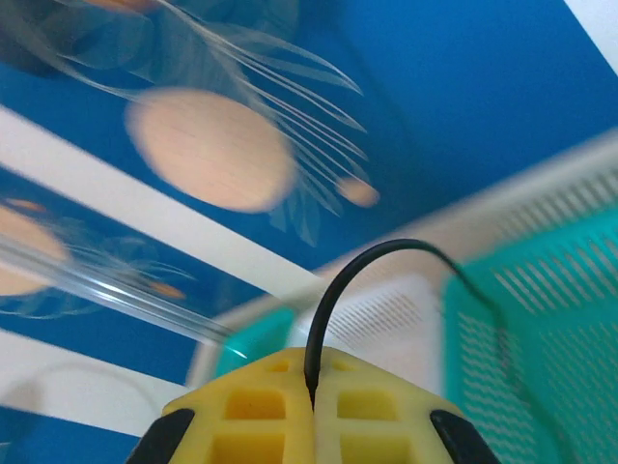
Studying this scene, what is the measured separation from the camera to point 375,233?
0.469 meters

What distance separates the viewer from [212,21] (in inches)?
11.14

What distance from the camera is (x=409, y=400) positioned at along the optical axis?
67 mm

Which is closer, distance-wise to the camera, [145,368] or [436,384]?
[436,384]

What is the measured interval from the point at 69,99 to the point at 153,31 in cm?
14.2

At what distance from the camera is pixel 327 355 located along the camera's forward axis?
86 millimetres

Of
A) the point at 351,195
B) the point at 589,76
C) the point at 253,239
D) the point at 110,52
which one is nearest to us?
the point at 589,76

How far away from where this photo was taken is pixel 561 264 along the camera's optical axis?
1.114 ft

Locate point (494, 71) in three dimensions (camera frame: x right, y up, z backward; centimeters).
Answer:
(13.7, 11.7, -27.4)

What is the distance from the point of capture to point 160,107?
0.363 metres

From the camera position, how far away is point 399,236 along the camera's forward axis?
46.3 centimetres

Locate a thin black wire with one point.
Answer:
(366, 253)

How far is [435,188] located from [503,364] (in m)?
0.188

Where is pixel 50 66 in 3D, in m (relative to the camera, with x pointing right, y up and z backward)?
(-0.236, 0.153, -0.346)

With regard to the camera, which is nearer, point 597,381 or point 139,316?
point 597,381

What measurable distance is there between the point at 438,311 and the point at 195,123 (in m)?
0.310

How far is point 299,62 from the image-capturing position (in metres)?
0.298

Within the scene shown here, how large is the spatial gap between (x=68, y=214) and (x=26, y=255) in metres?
0.213
